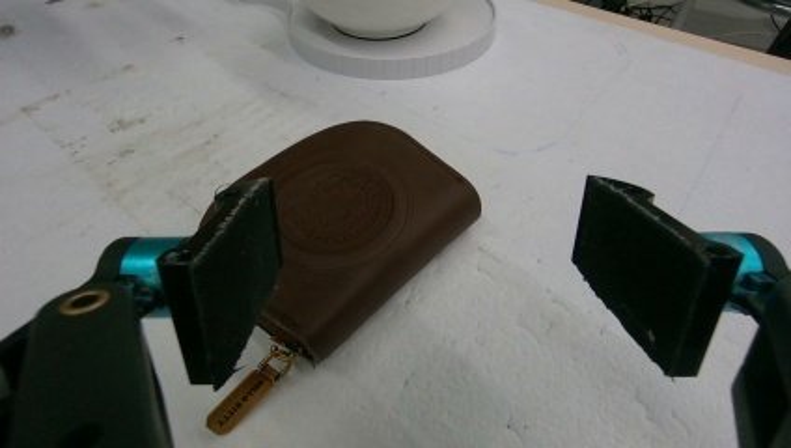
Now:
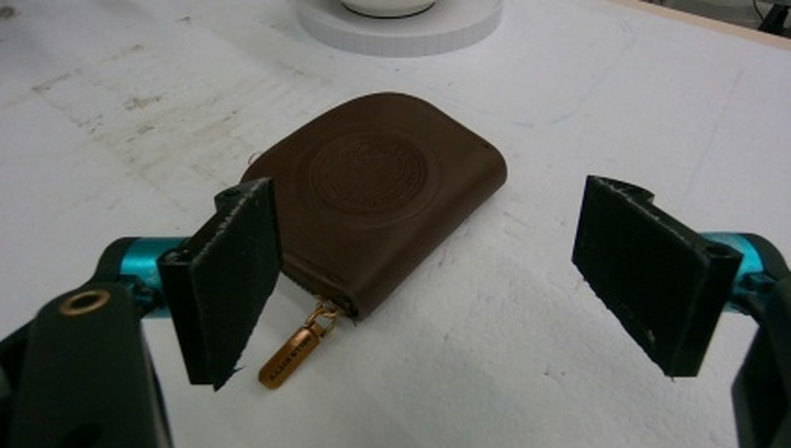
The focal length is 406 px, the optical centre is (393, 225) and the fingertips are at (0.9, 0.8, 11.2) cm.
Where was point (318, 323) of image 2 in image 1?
[271, 367]
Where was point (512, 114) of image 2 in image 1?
[496, 141]
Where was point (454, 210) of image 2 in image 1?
[421, 248]
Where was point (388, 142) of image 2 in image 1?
[358, 175]
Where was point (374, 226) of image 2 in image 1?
[333, 266]
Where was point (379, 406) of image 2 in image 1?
out of view
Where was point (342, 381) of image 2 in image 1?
[294, 428]
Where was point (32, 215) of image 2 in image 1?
[4, 240]
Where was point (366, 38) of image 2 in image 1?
[354, 60]
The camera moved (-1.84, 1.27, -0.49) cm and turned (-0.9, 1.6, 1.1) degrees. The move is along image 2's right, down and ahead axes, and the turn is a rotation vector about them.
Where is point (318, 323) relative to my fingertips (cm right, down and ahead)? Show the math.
Same point in image 1: (271, 367)
Lens distortion: small
With the camera's turn undone = (271, 367) rotated by (0.9, -1.6, -1.1) degrees = (262, 364)
Shift in x = 262 − 318 = -56 px
Pixels from centre = 262 − 393 = -131 px
Depth = (focal length × move right − pixels from centre × move ahead) ÷ shift = (406 × (-1.84) − (-131) × (-0.49)) ÷ (-56) = (-747.04 − 64.19) ÷ (-56) = -811.23 ÷ (-56) = 14.5 cm
Right of the camera = (x − centre x) × depth ÷ focal length = (318 − 393) × 14.5 ÷ 406 = -2.7 cm
Down from the camera = (y − centre y) × depth ÷ focal length = (323 − 225) × 14.5 ÷ 406 = 3.5 cm
Offset = (right, down, depth) − fingertips = (-2.7, 3.5, 14.5) − (0.9, 0.8, 11.2) = (-3.6, 2.7, 3.3) cm
Is that point where the fingertips would close? no
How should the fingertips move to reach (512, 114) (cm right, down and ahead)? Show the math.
Same point in image 1: (496, 141)
Lens distortion: small
With the camera's turn undone = (496, 141) rotated by (0.9, -1.6, -1.1) degrees = (483, 133)
Shift in x = 483 − 512 = -29 px
Pixels from centre = 483 − 393 = 90 px
Depth = (focal length × move right − pixels from centre × move ahead) ÷ shift = (406 × (-1.84) − 90 × (-0.49)) ÷ (-29) = (-747.04 − (-44.1)) ÷ (-29) = -702.94 ÷ (-29) = 24.2 cm
Right of the camera = (x − centre x) × depth ÷ focal length = (512 − 393) × 24.2 ÷ 406 = 7.1 cm
Down from the camera = (y − centre y) × depth ÷ focal length = (114 − 225) × 24.2 ÷ 406 = -6.6 cm
Offset = (right, down, depth) − fingertips = (7.1, -6.6, 24.2) − (0.9, 0.8, 11.2) = (6.2, -7.4, 13.0) cm
Is that point where the fingertips would close? no
